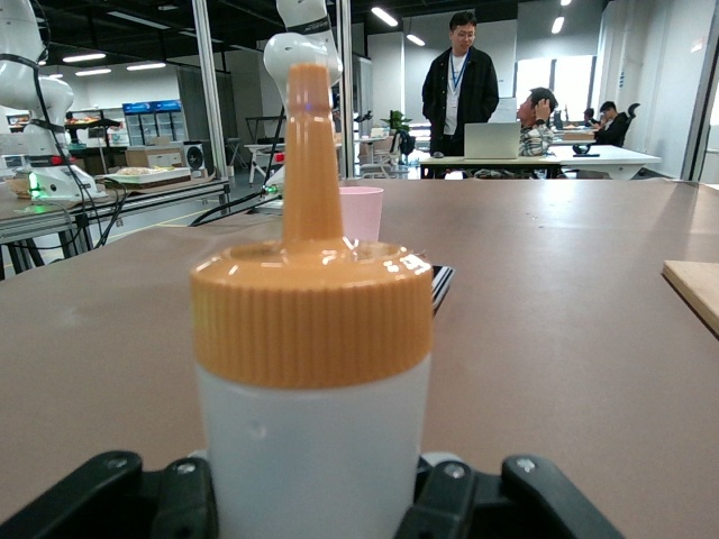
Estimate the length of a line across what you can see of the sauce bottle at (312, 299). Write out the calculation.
Physical size ~ 5.0 cm
Edges: (191, 299), (430, 299)
Size in pixels = 430 - 191 = 239 px
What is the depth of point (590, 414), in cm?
29.8
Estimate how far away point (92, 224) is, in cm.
138.1
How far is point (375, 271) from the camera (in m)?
0.086
